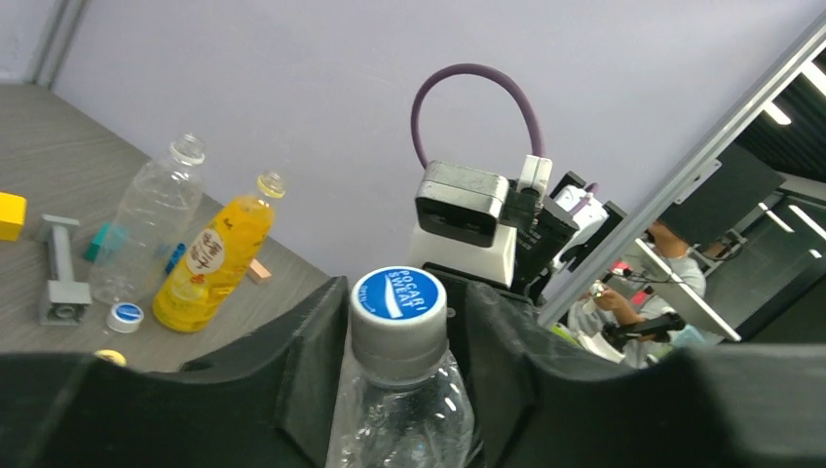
(1) Say someone nudges the yellow bottle near (205,278) straight toward the middle of the picture. Would it slide right or left?
Solution: Right
(2) For a viewer looking at a mirror reflection of this photo, which item sits on the right-hand side, the white-and-blue cap near (396,296) or the yellow bottle near (205,278)?
Solution: The yellow bottle
